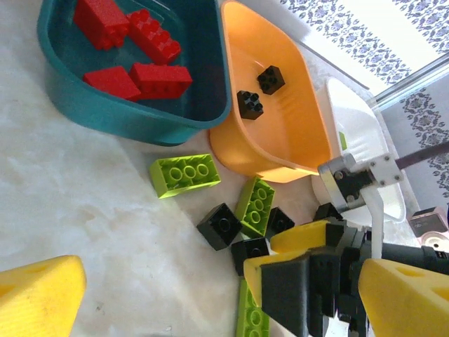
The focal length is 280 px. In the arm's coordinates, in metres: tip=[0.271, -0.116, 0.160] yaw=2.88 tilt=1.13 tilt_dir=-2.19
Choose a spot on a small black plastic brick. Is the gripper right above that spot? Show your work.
Small black plastic brick: at (220, 226)
Going straight down, the gripper lands at: (96, 305)
Error right in the picture ≈ 0.090 m
Error up in the picture ≈ 0.073 m
Picture right, in the arm's axes = (cos(yaw), sin(yaw)) = (cos(2.88), sin(2.88)) = (-0.966, 0.259)
Picture up, in the arm's axes = (-sin(yaw), cos(yaw)) = (-0.259, -0.966)
Move = error right × picture right + error up × picture up = 0.090 × (-0.966, 0.259) + 0.073 × (-0.259, -0.966) = (-0.106, -0.047) m
Goal = tip + move = (0.271, -0.116) + (-0.106, -0.047) = (0.165, -0.163) m
Length of the move = √((-0.106)² + (-0.047)²) = 0.116 m
Lined up (within 0.02 m)? 0.116 ≥ 0.02, so no
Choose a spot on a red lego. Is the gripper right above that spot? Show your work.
Red lego: at (100, 19)
Going straight down, the gripper lands at: (96, 305)
Error right in the picture ≈ -0.064 m
Error up in the picture ≈ 0.236 m
Picture right, in the arm's axes = (cos(yaw), sin(yaw)) = (cos(2.88), sin(2.88)) = (-0.966, 0.259)
Picture up, in the arm's axes = (-sin(yaw), cos(yaw)) = (-0.259, -0.966)
Move = error right × picture right + error up × picture up = -0.064 × (-0.966, 0.259) + 0.236 × (-0.259, -0.966) = (0.001, -0.245) m
Goal = tip + move = (0.271, -0.116) + (0.001, -0.245) = (0.272, -0.361) m
Length of the move = √(0.001² + (-0.245)²) = 0.245 m
Lined up (within 0.02 m)? 0.245 ≥ 0.02, so no
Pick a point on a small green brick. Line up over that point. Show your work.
Small green brick: at (175, 175)
Going straight down, the gripper lands at: (96, 305)
Error right in the picture ≈ 0.041 m
Error up in the picture ≈ 0.113 m
Picture right, in the arm's axes = (cos(yaw), sin(yaw)) = (cos(2.88), sin(2.88)) = (-0.966, 0.259)
Picture up, in the arm's axes = (-sin(yaw), cos(yaw)) = (-0.259, -0.966)
Move = error right × picture right + error up × picture up = 0.041 × (-0.966, 0.259) + 0.113 × (-0.259, -0.966) = (-0.069, -0.099) m
Goal = tip + move = (0.271, -0.116) + (-0.069, -0.099) = (0.202, -0.215) m
Length of the move = √((-0.069)² + (-0.099)²) = 0.121 m
Lined up before the move (within 0.02 m)? 0.121 ≥ 0.02, so no
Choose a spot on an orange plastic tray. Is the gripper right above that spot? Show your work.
Orange plastic tray: at (281, 147)
Going straight down, the gripper lands at: (96, 305)
Error right in the picture ≈ 0.207 m
Error up in the picture ≈ 0.224 m
Picture right, in the arm's axes = (cos(yaw), sin(yaw)) = (cos(2.88), sin(2.88)) = (-0.966, 0.259)
Picture up, in the arm's axes = (-sin(yaw), cos(yaw)) = (-0.259, -0.966)
Move = error right × picture right + error up × picture up = 0.207 × (-0.966, 0.259) + 0.224 × (-0.259, -0.966) = (-0.258, -0.163) m
Goal = tip + move = (0.271, -0.116) + (-0.258, -0.163) = (0.013, -0.279) m
Length of the move = √((-0.258)² + (-0.163)²) = 0.305 m
Lined up (within 0.02 m)? 0.305 ≥ 0.02, so no
